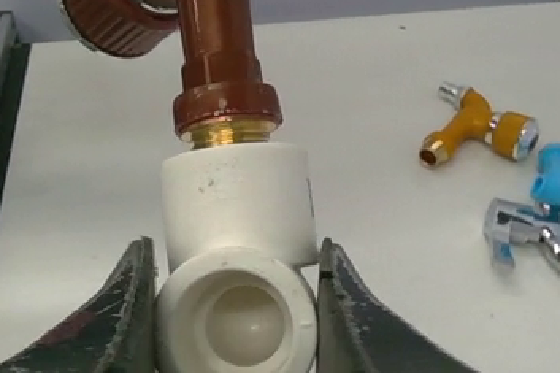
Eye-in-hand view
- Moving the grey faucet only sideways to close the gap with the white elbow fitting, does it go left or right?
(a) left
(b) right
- a
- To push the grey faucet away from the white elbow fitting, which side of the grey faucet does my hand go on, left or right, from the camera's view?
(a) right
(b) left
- b
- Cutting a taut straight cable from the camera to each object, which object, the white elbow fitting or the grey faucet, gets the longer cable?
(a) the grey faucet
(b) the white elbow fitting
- a
